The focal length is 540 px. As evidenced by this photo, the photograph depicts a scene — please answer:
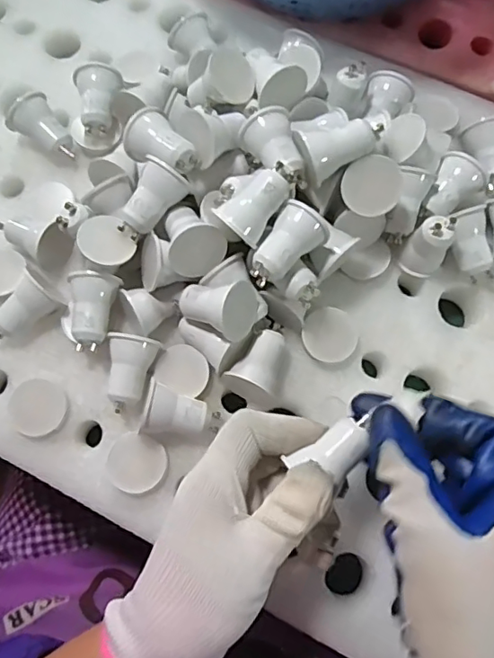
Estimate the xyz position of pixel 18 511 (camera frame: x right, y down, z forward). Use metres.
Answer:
(-0.206, 0.163, 0.480)

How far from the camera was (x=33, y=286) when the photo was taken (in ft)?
1.083

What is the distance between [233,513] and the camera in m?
0.257

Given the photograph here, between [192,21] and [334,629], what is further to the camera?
[192,21]

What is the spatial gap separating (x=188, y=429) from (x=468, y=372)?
0.180 metres

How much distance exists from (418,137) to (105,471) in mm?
279

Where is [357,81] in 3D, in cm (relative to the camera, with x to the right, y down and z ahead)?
(7.2, -16.3, 35.2)

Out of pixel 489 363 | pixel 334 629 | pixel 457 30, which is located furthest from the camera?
pixel 457 30

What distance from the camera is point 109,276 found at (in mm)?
328

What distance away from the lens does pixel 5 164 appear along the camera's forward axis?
1.250 ft

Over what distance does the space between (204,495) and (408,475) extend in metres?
0.095

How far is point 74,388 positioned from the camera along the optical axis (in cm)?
33.8

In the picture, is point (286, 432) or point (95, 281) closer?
point (286, 432)

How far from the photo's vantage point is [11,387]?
1.108ft

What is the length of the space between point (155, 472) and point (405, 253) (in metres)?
0.210

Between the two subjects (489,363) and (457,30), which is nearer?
(489,363)

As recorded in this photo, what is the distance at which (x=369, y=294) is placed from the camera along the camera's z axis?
36.0 cm

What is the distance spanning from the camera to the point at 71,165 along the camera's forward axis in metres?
0.379

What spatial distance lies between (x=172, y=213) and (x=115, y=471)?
16.0 centimetres

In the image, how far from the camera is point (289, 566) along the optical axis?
1.036ft

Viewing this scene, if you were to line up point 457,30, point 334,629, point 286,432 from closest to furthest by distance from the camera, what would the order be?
point 286,432
point 334,629
point 457,30

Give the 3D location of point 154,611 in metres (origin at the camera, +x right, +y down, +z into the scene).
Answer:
(-0.042, 0.127, 0.245)
